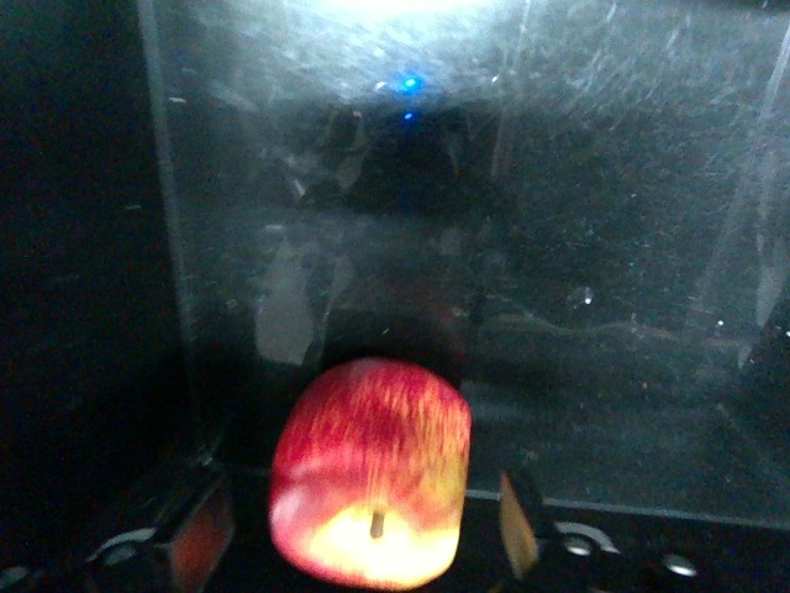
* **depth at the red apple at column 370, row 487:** 14.5 cm
